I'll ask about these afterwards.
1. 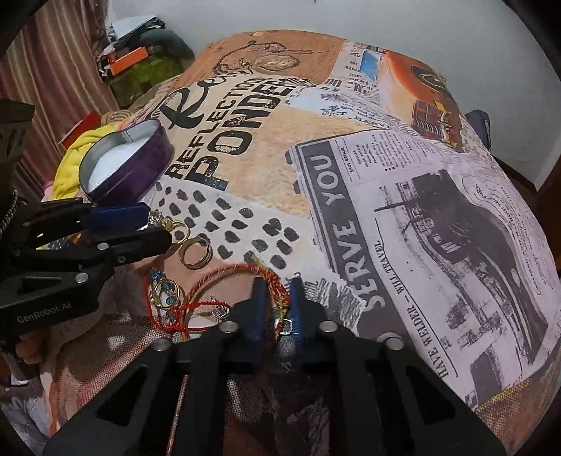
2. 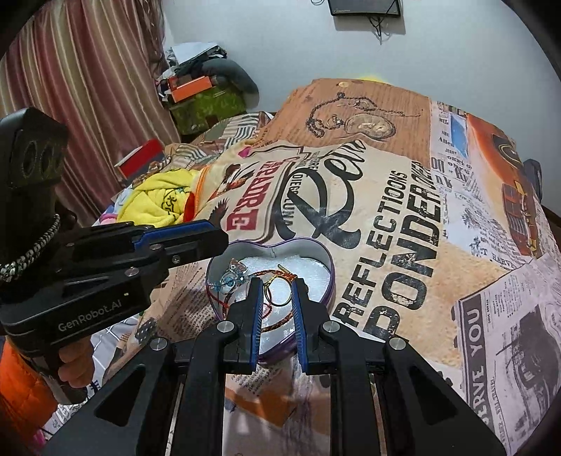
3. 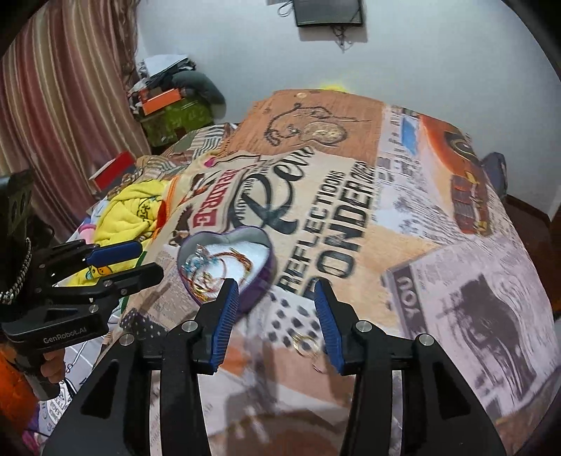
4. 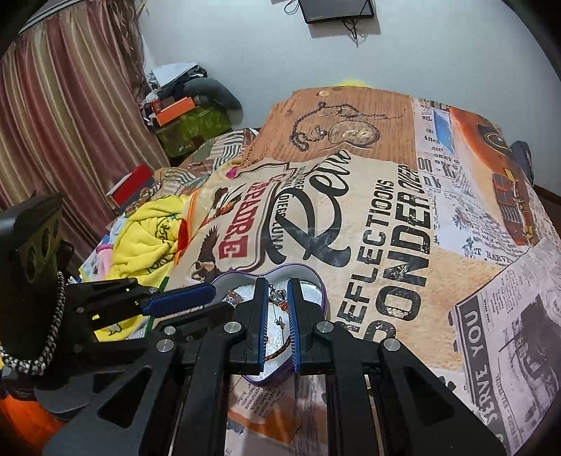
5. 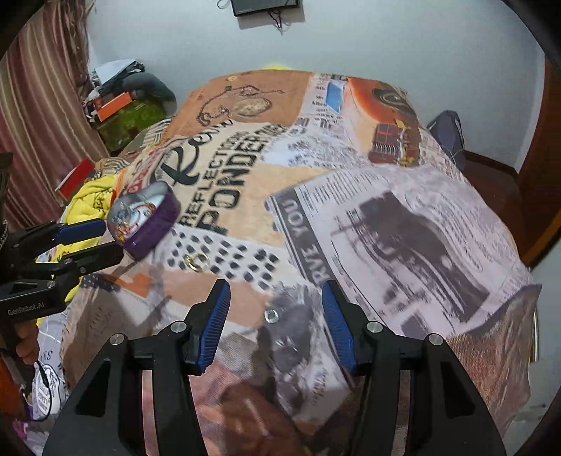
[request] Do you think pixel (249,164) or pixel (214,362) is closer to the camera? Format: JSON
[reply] {"result": "pixel (214,362)"}
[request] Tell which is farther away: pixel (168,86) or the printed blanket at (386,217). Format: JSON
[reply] {"result": "pixel (168,86)"}
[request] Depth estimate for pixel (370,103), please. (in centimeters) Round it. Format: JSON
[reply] {"result_cm": 49}
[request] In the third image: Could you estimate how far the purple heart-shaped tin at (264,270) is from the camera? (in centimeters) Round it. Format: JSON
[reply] {"result_cm": 20}
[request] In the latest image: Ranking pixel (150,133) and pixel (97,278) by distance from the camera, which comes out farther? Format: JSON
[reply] {"result": "pixel (150,133)"}
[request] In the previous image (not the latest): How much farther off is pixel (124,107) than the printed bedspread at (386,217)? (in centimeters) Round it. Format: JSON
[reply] {"result_cm": 104}
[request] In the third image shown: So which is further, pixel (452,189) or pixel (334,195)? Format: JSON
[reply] {"result": "pixel (452,189)"}
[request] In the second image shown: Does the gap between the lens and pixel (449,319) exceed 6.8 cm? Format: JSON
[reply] {"result": true}
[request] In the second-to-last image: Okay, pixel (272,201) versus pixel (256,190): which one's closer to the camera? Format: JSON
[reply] {"result": "pixel (272,201)"}
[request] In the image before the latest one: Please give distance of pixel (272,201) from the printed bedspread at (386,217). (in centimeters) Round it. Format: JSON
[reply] {"result_cm": 14}
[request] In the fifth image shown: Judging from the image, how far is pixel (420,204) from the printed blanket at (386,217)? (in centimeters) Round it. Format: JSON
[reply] {"result_cm": 5}
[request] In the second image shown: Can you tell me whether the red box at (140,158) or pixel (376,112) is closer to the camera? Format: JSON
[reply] {"result": "pixel (376,112)"}
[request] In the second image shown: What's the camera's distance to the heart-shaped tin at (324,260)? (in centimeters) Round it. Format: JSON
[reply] {"result_cm": 16}
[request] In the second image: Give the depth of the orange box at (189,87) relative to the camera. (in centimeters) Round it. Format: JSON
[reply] {"result_cm": 115}
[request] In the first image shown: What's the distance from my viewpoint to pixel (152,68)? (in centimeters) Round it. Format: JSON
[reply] {"result_cm": 104}
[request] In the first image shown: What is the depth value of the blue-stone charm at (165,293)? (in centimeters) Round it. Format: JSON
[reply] {"result_cm": 12}
